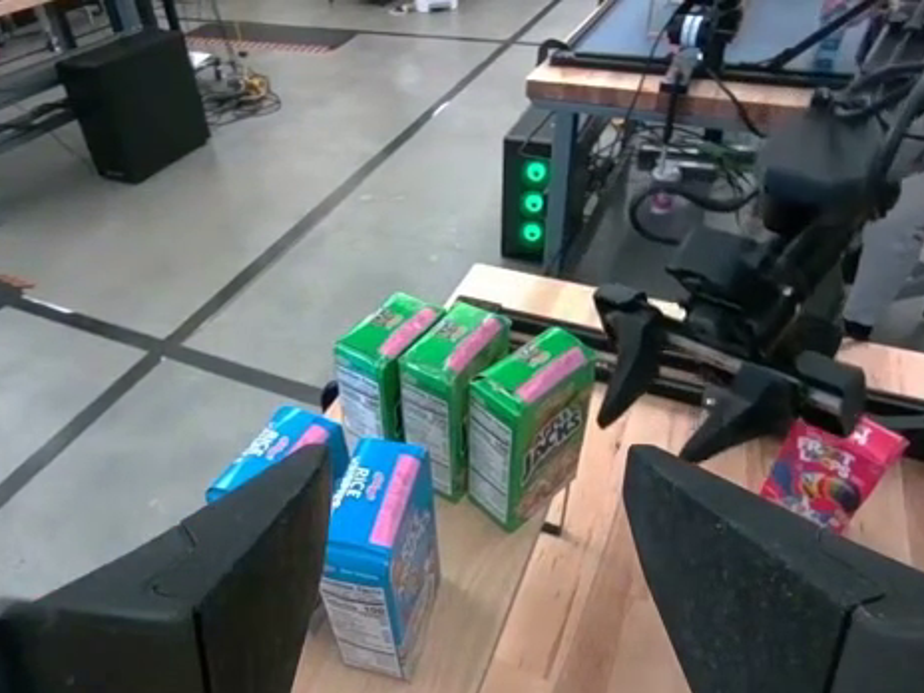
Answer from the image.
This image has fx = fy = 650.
1. The blue cereal box at (381, 538) is where the green cereal box at (532, 391) has to end up. Which way does it move, left or right?
Left
2. Is 55cm forward too short, in the sense that the gripper's fingertips would stop short of the green cereal box at (532, 391)?
No
3. With a forward move of 7.7cm, do the fingertips end up beyond where they'd be level with the blue cereal box at (381, 538)?
No
4. In the image, to move the green cereal box at (532, 391) to the blue cereal box at (381, 538), is the direction down or up?
Down
